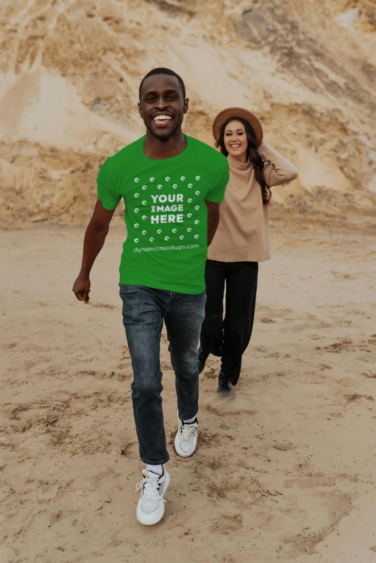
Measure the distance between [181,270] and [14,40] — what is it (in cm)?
1399

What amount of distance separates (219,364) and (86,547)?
2.50m

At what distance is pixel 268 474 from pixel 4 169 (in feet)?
37.5

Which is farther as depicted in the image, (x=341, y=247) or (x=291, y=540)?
(x=341, y=247)

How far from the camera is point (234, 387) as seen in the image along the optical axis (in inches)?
169

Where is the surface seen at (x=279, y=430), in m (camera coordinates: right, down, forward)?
(0.59, 0.95, 3.62)

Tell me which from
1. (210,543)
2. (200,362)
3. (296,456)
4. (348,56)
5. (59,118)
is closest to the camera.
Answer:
(210,543)

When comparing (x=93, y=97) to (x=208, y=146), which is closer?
(x=208, y=146)

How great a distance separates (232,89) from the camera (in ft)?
50.4

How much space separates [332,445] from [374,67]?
17.5 meters

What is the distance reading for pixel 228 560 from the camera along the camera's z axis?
7.89 feet

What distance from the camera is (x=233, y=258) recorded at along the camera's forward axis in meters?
3.66

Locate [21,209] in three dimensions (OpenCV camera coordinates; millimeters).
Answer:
(-3708, -1602, 12586)

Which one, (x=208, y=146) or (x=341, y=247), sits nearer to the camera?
(x=208, y=146)

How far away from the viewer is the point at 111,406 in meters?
3.94

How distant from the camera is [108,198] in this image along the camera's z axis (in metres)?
2.65

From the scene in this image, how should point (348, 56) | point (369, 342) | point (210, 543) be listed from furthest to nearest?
point (348, 56)
point (369, 342)
point (210, 543)

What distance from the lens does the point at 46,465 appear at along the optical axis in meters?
3.17

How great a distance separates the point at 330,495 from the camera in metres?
2.87

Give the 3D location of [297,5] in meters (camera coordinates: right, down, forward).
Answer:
(3.50, -8.87, 18.12)

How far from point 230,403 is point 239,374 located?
212 mm

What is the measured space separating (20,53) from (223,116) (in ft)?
41.0

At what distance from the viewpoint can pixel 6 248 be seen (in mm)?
9961
